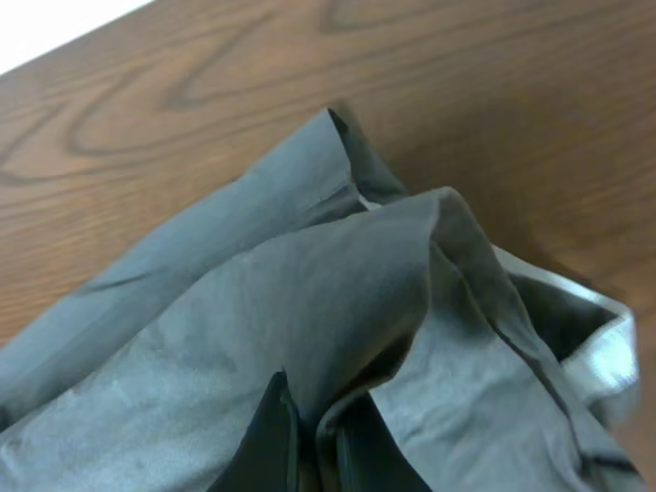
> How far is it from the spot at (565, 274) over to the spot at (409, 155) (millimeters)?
Best guess: 111 mm.
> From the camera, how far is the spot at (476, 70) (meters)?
The spot at (476, 70) sits about 0.273 m away.
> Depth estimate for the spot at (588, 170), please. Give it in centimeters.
The camera is 24.4 cm from the spot at (588, 170).
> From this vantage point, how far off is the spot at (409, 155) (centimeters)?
Looks like 27.6 cm.
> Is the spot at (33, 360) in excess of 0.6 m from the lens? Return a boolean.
False
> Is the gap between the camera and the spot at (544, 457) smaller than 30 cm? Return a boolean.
True
